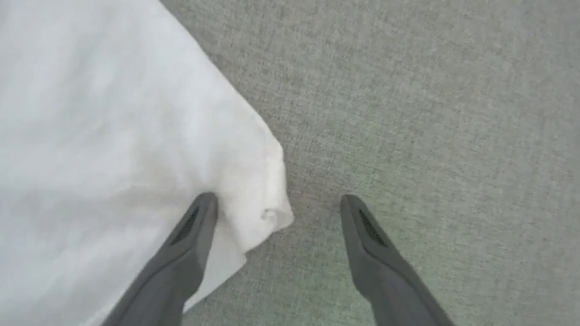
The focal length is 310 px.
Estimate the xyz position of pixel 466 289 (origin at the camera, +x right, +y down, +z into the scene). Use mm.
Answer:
(69, 50, 125)

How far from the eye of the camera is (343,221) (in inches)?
3.93

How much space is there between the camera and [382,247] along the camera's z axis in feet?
0.28

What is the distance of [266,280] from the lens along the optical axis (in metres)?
0.10

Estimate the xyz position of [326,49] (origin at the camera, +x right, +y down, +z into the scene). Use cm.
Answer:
(1.2, -3.7, 10.3)

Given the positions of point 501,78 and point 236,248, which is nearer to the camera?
point 236,248

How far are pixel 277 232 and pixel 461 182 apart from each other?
0.242 ft

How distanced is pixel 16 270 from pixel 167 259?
0.04 metres

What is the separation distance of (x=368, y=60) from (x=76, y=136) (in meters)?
0.09

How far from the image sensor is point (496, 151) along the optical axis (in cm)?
12.6

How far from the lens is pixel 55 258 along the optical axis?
0.08 metres

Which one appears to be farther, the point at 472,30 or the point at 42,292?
the point at 472,30

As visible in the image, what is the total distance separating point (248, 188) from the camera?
9.6cm

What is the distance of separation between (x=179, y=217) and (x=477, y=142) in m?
0.11

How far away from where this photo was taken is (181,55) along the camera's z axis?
0.292 ft

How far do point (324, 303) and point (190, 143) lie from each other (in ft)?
0.23

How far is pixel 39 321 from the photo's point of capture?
0.08 meters

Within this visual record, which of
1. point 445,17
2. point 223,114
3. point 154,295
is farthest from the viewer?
point 445,17

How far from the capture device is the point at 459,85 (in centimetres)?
12.1

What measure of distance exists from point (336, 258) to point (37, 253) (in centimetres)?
8.9

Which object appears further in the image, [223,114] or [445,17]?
[445,17]

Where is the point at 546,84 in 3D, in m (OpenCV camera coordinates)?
(0.111, -0.034, 0.137)

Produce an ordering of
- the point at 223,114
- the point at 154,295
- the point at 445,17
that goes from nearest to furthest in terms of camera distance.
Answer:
the point at 154,295, the point at 223,114, the point at 445,17
